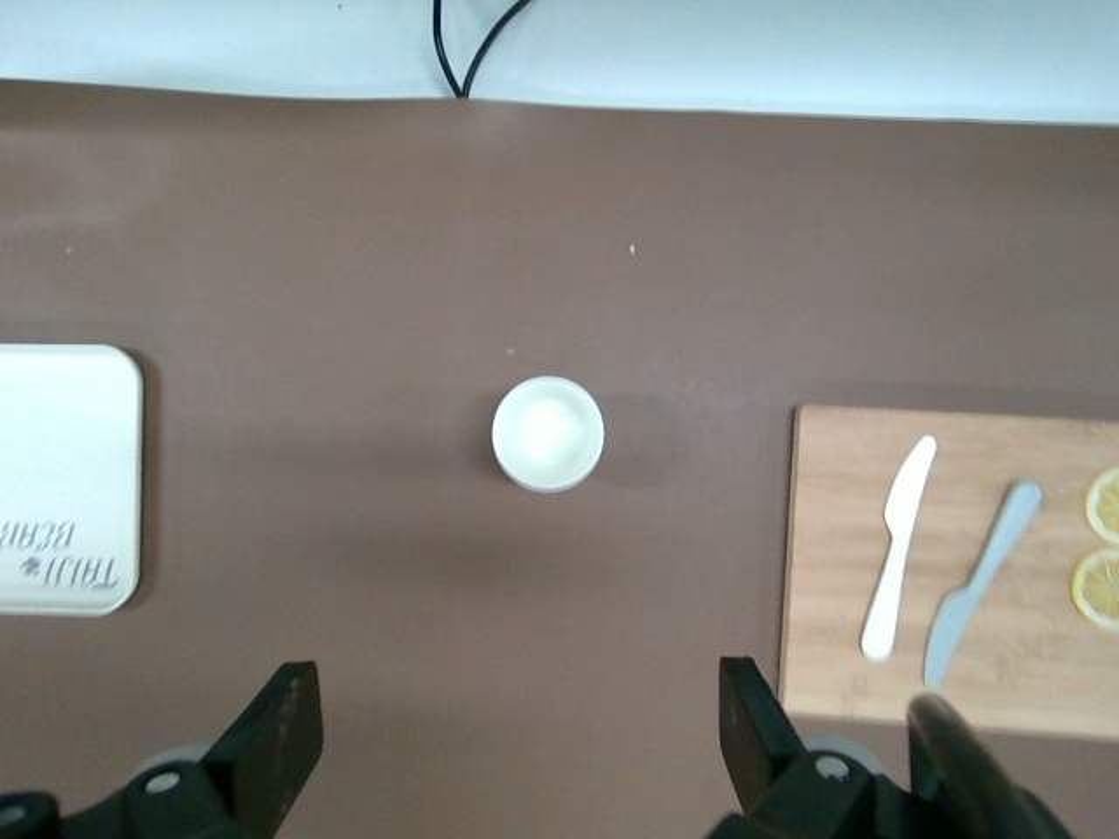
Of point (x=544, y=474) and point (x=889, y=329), point (x=889, y=329) is lower.
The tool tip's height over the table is 377 mm.
